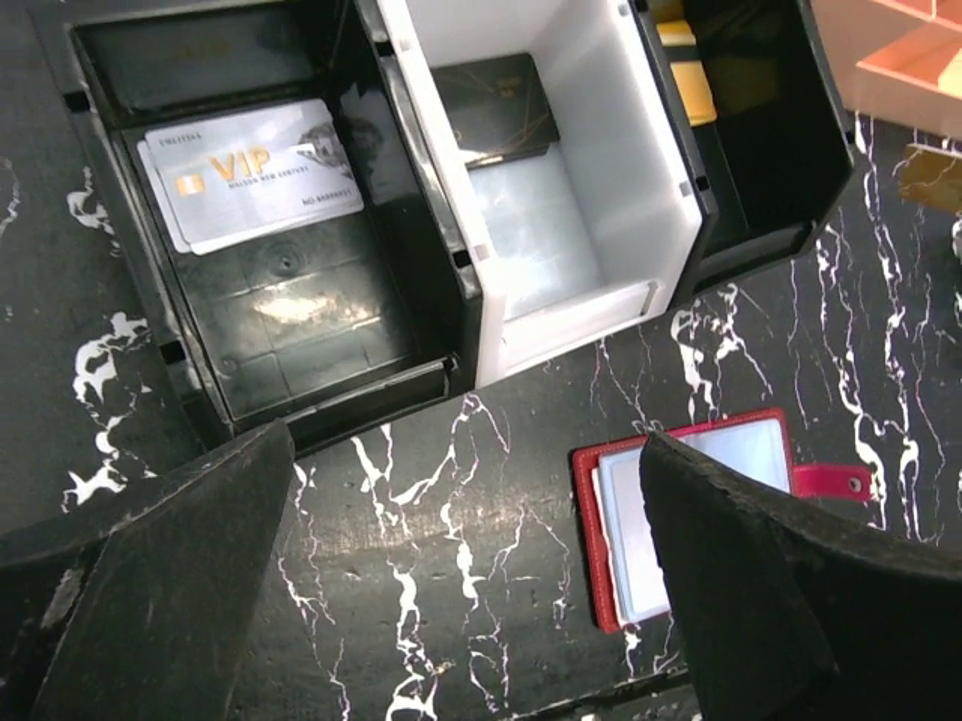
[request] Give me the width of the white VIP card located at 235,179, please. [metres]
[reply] It measures about 0.058 metres.
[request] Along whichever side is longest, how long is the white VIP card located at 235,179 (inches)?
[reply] Roughly 3.5 inches.
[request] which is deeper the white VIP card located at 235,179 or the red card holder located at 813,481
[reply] The more distant is the red card holder.
